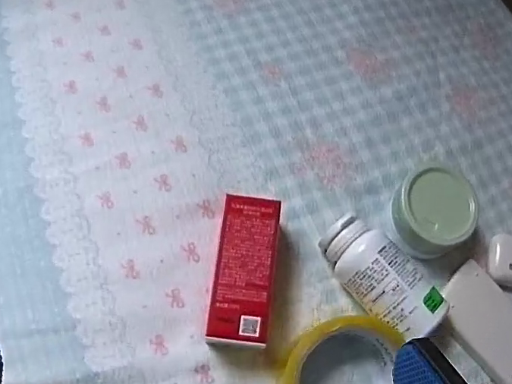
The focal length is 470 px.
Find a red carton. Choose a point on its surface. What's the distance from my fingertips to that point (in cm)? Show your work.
Where the fingertips would meet: at (197, 344), depth ≈ 13.1 cm
Red carton: at (245, 271), depth ≈ 32.5 cm
Ahead = object depth - fingertip depth = 32.5 - 13.1 = 19.4 cm
Right of the fingertips ≈ 3.3 cm
Down from the fingertips ≈ -0.1 cm
Total distance = √(ahead² + right² + down²) = √(19.4² + 3.3² + (-0.1)²) = 19.7 cm
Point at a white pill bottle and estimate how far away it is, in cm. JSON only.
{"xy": [383, 278], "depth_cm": 32.3}
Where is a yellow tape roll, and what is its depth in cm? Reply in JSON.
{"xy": [344, 382], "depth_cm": 32.6}
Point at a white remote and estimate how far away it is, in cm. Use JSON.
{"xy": [505, 340], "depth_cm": 32.2}
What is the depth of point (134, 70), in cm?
43.5
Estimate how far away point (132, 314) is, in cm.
35.2
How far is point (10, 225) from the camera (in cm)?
38.0
